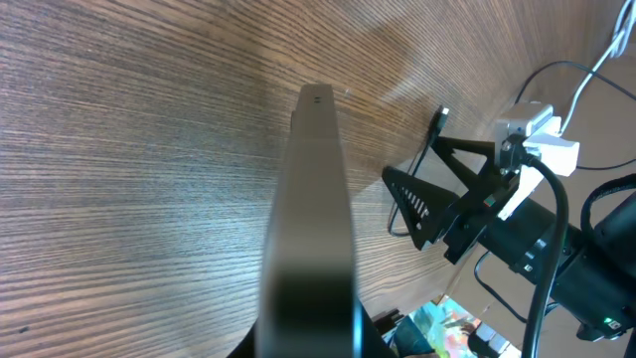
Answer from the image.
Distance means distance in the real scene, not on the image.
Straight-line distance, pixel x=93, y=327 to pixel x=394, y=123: twenty-six centimetres.
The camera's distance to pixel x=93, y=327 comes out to eighteen centimetres.
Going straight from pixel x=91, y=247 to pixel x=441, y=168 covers thirty-eight centimetres.
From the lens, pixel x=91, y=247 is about sixteen centimetres away.
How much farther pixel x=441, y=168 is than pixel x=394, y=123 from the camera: thirteen centimetres.
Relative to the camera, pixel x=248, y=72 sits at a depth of seventeen centimetres.
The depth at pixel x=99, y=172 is fourteen centimetres.
